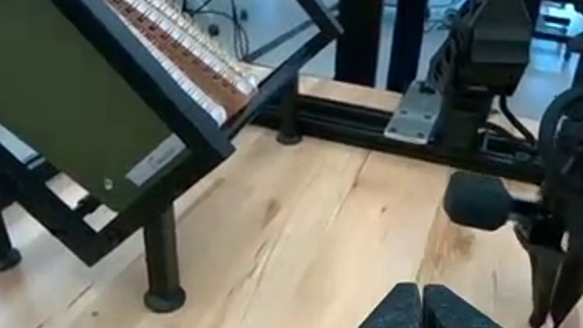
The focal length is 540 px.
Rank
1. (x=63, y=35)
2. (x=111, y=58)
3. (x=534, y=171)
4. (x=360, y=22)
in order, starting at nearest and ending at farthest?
1. (x=111, y=58)
2. (x=63, y=35)
3. (x=534, y=171)
4. (x=360, y=22)

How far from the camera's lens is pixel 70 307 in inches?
15.77

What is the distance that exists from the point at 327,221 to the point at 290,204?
1.66 inches

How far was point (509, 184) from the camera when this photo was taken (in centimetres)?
56.4

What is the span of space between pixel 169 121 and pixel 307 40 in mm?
271

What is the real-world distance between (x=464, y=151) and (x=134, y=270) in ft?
1.188

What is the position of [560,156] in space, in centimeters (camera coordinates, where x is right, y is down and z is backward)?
(17.5, -0.6, -32.9)

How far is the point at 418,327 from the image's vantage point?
81 millimetres

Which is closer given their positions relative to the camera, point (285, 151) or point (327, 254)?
point (327, 254)

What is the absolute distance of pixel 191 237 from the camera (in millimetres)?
475

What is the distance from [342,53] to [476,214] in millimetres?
617

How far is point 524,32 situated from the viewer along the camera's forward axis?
1.628ft

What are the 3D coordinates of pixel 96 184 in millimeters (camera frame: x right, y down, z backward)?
(-135, 16, -405)

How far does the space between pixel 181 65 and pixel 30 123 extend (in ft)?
0.355

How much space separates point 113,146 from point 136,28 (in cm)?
7.9

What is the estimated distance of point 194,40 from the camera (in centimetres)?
39.5

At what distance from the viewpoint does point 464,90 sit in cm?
54.0

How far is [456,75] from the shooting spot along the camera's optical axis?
0.528 metres

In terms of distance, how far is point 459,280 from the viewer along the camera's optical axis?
0.428 meters

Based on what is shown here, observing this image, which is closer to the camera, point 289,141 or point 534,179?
point 534,179

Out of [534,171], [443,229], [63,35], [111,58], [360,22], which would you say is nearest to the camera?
[111,58]

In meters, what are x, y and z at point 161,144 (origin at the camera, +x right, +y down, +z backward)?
(-0.084, -0.012, -0.375)

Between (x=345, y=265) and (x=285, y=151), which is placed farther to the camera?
(x=285, y=151)
